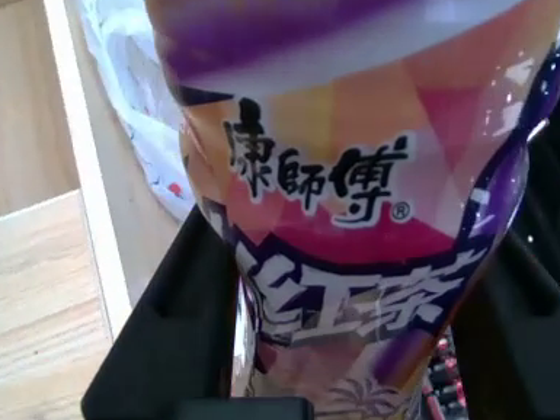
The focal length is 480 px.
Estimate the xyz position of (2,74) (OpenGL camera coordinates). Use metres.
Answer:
(-0.619, 0.303, -1.080)

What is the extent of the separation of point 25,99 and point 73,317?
0.86 m

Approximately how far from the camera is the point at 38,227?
0.38 meters

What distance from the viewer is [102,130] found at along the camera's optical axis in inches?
16.55

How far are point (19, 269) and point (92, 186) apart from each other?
0.268 ft

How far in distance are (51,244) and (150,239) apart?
9.2 centimetres

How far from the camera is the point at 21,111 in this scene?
40.89 inches

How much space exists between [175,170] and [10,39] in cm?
87.2

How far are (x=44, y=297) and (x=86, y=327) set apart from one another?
1.70 inches

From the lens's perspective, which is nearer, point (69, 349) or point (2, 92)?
point (69, 349)

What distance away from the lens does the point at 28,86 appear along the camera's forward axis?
1056 millimetres

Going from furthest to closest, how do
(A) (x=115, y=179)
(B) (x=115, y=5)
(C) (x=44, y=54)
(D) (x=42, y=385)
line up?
(C) (x=44, y=54)
(B) (x=115, y=5)
(A) (x=115, y=179)
(D) (x=42, y=385)

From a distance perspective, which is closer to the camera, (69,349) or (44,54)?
(69,349)

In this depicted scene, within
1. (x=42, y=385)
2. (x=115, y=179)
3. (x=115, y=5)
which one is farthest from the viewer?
(x=115, y=5)

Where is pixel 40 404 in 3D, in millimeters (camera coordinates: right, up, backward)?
(-165, -134, -341)

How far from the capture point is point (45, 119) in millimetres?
1019

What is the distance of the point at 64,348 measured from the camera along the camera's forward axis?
0.35 metres

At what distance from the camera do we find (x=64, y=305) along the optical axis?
1.174 feet

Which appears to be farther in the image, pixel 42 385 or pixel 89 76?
pixel 89 76

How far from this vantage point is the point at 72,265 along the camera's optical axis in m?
0.37

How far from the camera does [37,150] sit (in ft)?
3.28

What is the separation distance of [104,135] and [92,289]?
5.46 inches

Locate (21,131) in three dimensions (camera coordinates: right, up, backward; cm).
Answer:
(-54.4, 16.6, -102.2)
